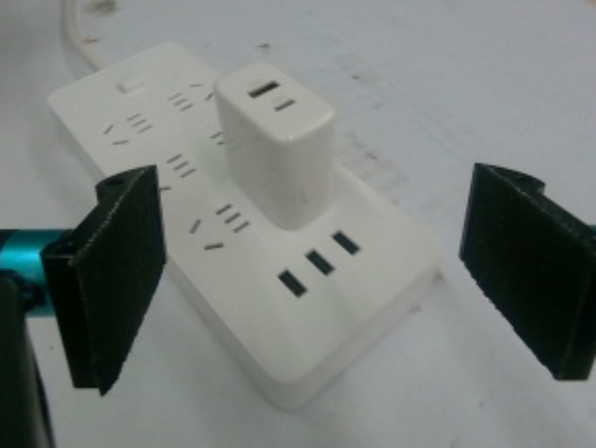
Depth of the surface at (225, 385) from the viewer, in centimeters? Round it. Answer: 18
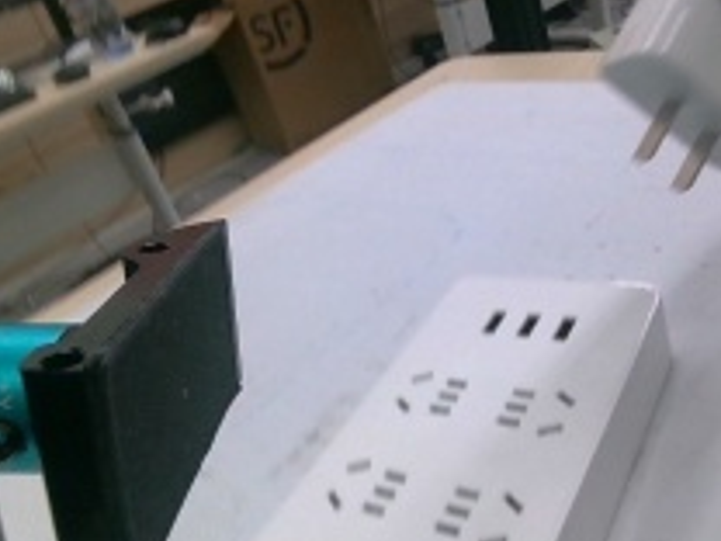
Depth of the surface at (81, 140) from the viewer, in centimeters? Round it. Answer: 238
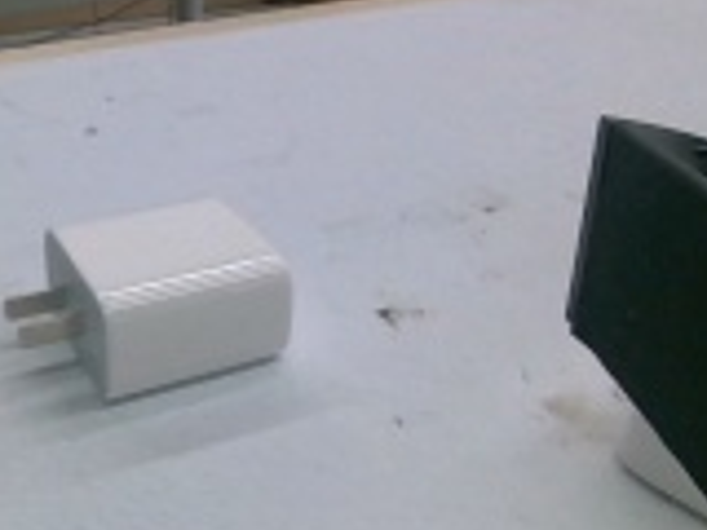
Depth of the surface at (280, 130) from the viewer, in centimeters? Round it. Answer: 37
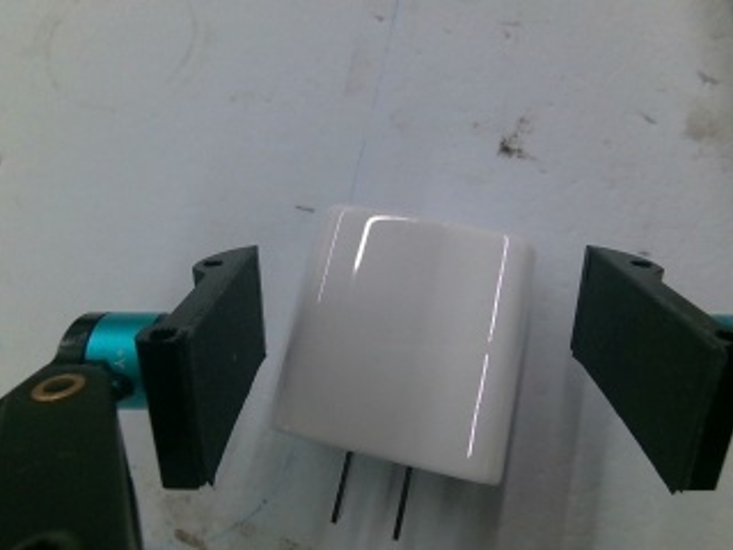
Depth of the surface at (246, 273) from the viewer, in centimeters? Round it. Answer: 10
